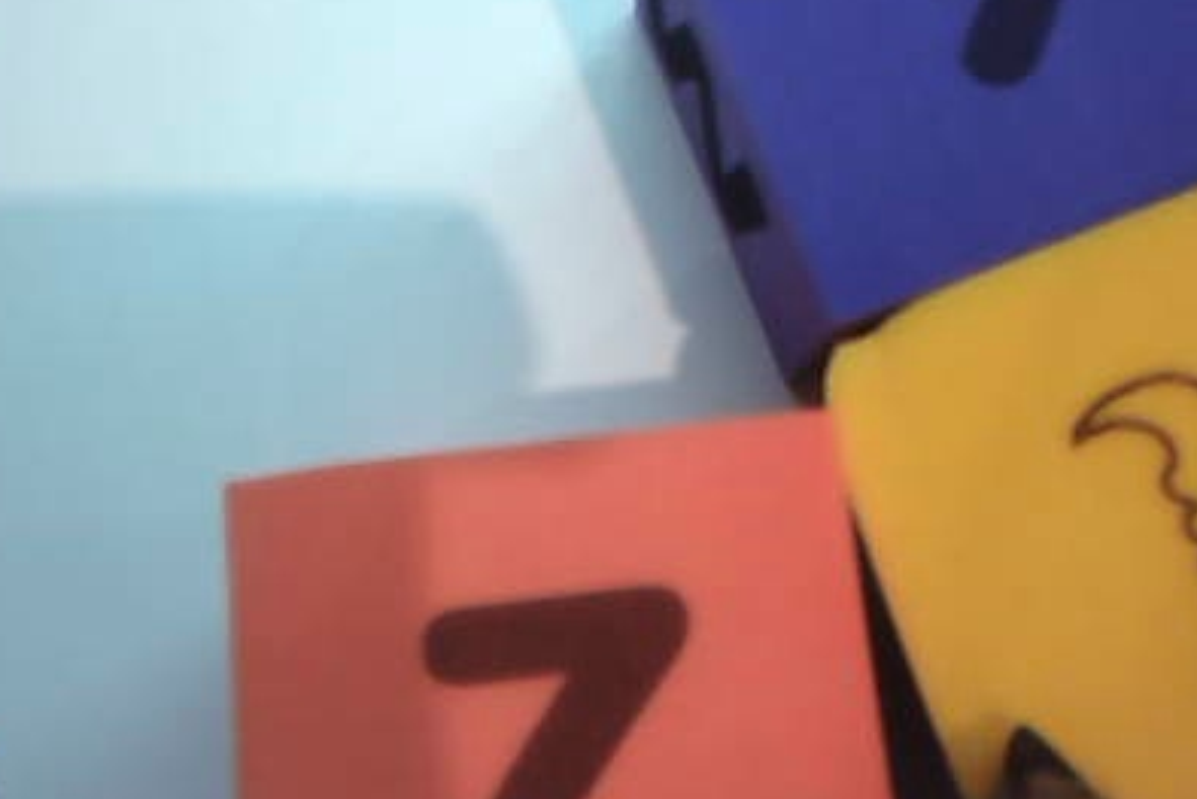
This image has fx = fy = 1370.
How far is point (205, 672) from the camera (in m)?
0.157
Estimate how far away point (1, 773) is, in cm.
15.6
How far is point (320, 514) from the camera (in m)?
0.109
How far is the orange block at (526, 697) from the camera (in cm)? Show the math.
Real span ≈ 4.9 cm
Edges: (237, 713), (871, 680)
Span in pixels = √((871 - 237)² + (713 - 680)²) = 635 px
Depth = focal length · real span / span in pixels = 1370 · 4.9 / 635 = 10.6 cm
